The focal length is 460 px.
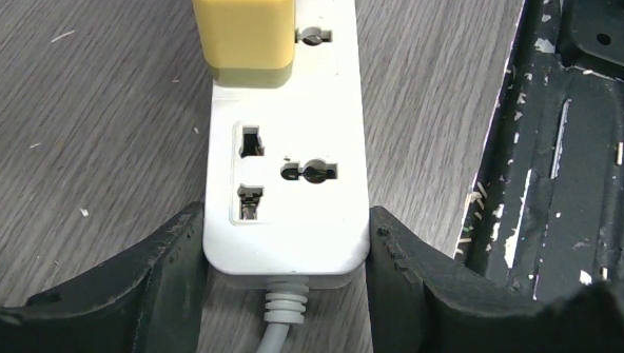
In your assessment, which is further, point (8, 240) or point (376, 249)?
point (8, 240)

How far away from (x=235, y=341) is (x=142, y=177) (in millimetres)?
67

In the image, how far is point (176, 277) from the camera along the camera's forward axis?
0.348 feet

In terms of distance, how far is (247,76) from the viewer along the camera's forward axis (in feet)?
0.459

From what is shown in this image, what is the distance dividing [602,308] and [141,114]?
0.163m

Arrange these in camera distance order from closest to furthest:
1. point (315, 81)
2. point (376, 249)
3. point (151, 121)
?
point (376, 249), point (315, 81), point (151, 121)

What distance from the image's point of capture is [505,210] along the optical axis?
0.176 meters

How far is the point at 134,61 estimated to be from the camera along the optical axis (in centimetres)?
17.9

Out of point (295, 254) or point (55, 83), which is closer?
point (295, 254)

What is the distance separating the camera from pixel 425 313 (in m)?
0.080

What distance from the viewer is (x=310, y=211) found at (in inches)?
5.26

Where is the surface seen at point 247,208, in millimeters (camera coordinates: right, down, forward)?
(-19, 9, 135)

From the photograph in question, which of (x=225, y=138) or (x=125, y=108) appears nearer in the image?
(x=225, y=138)

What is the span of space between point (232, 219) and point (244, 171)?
0.050ft

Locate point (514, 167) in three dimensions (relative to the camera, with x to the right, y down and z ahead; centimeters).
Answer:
(8.0, -0.4, 18.3)

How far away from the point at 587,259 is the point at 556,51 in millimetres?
93

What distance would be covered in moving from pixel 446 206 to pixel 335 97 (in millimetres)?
62

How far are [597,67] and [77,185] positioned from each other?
21.8 centimetres

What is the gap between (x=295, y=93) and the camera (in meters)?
0.147

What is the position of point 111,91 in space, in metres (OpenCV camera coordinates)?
(-0.079, -0.033, 0.174)

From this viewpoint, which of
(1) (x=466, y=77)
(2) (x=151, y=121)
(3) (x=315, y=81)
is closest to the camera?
(3) (x=315, y=81)

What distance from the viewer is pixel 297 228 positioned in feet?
0.431

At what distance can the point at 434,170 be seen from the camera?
0.179 meters
